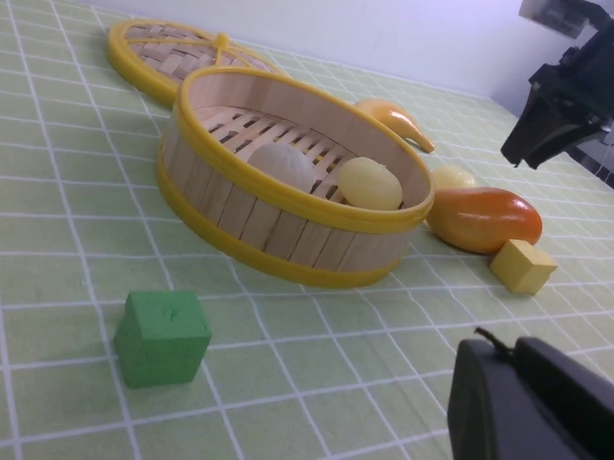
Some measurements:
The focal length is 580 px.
Prompt: Find the distance between point (194, 201) and point (492, 308).
a) 370 mm b) 261 mm
Response: b)

Prompt: Along the viewing direction, how far away is point (492, 160)?
a) 292 mm b) 1400 mm c) 830 mm d) 492 mm
Response: c)

Prompt: camera to point (492, 308) longer than camera to point (152, 368)?
a) Yes b) No
Response: a)

Prompt: Tell me the distance between the camera and point (261, 365).
a) 325 mm b) 31 mm c) 68 mm d) 148 mm
Response: a)

Prompt: How much is the distance from point (492, 160) to point (152, 368)?
a) 375 mm b) 1195 mm c) 670 mm d) 2131 mm
Response: c)

Prompt: Camera-to-point (194, 201) range?
a) 396 mm b) 98 mm c) 197 mm
Response: a)

